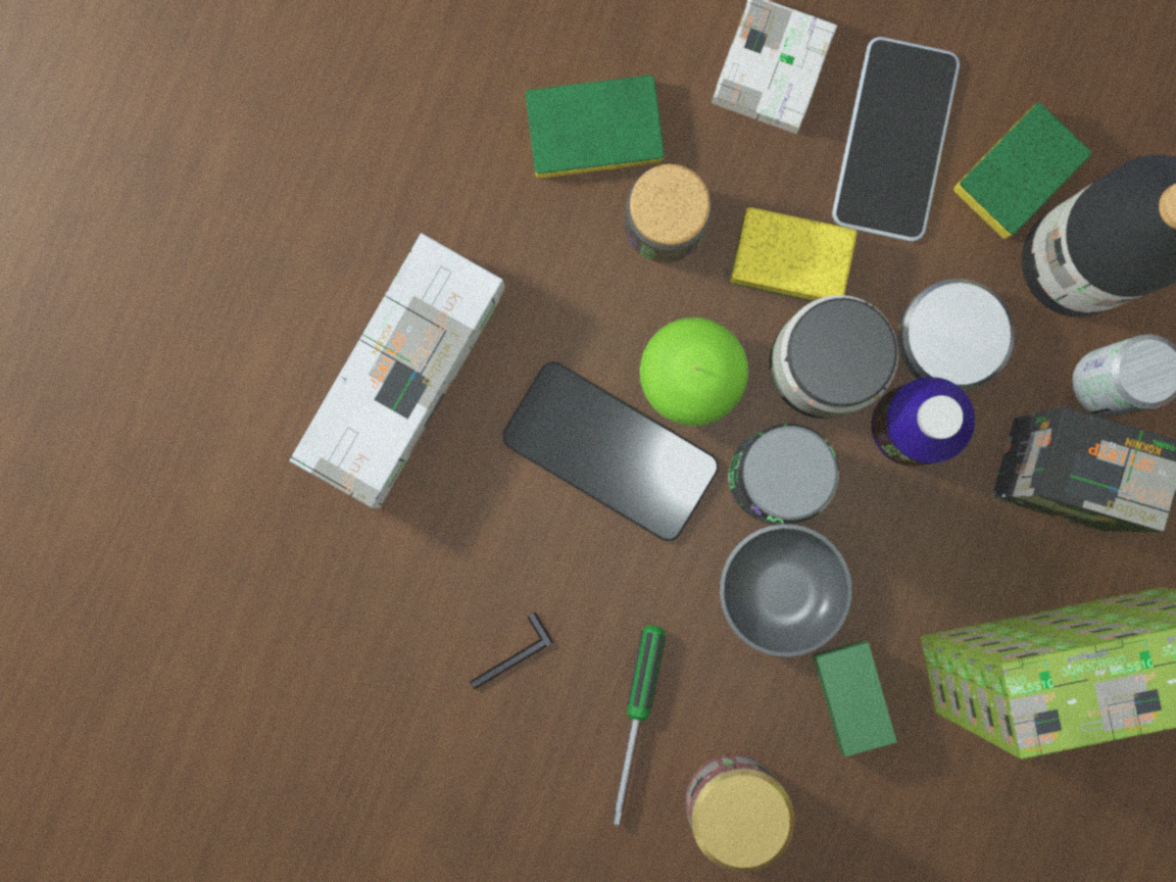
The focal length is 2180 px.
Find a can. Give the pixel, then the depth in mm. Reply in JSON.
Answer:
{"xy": [956, 333], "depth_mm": 1657}

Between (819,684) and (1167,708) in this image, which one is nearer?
(1167,708)

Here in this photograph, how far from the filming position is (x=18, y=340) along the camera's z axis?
169.0 centimetres

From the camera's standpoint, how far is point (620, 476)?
1680 mm

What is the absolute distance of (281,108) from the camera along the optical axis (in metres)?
1.70

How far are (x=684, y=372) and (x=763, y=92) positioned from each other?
9.11 inches

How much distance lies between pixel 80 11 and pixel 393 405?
1.327 ft

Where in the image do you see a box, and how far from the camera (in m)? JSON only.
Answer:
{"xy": [1089, 470], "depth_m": 1.511}

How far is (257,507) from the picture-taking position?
1.69m

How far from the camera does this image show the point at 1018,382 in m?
1.69

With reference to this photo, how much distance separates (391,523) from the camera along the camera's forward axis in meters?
1.69

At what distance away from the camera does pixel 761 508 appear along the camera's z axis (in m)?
1.56

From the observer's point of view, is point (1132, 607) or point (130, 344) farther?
point (130, 344)

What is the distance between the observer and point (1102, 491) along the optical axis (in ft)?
4.96

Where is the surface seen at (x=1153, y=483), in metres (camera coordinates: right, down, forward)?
(0.391, 0.029, 1.511)

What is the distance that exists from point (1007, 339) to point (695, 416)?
9.72 inches

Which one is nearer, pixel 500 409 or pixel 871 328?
pixel 871 328

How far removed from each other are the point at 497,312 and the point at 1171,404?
0.53m

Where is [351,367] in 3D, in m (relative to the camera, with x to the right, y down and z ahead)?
(-0.176, -0.055, 1.622)
